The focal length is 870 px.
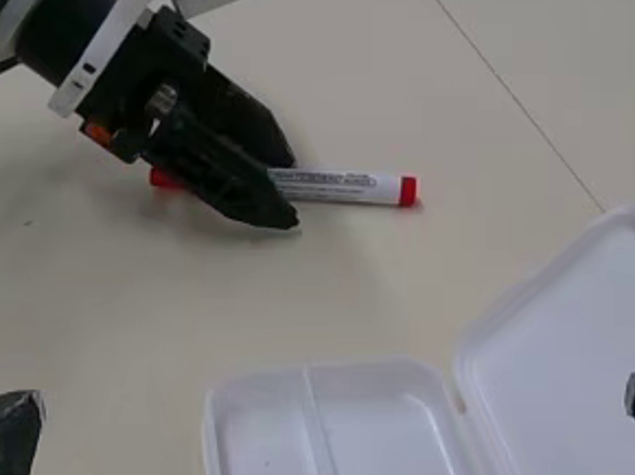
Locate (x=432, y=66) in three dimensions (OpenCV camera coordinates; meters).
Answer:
(0.068, -0.101, 0.535)

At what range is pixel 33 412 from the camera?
0.098 meters

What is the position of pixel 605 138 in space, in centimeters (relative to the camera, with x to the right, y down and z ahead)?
(15.3, -5.2, 48.0)

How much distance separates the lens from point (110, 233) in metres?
0.388

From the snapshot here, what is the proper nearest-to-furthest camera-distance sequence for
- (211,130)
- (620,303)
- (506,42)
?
(620,303) → (211,130) → (506,42)

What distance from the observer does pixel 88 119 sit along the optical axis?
36.5cm

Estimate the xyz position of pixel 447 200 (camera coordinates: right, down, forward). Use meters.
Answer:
(0.062, -0.017, 0.424)

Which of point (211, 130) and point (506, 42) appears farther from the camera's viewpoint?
point (506, 42)

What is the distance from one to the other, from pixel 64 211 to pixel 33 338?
0.083 metres

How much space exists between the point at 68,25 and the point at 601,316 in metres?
0.231

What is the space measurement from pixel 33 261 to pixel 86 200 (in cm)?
4.8

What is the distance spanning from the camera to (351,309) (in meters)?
0.357

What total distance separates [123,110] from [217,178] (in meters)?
0.048

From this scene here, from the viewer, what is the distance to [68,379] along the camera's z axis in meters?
0.317

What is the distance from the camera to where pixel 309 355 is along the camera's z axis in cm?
33.4

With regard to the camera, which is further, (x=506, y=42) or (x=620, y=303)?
(x=506, y=42)

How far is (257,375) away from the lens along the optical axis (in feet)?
1.051

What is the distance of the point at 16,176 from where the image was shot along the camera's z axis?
42.0 cm

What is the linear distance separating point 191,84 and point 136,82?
0.025 m

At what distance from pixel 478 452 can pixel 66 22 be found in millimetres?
230

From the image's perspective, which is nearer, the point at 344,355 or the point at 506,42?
the point at 344,355

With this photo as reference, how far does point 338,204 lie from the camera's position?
415mm

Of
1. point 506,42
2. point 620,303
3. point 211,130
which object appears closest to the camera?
point 620,303
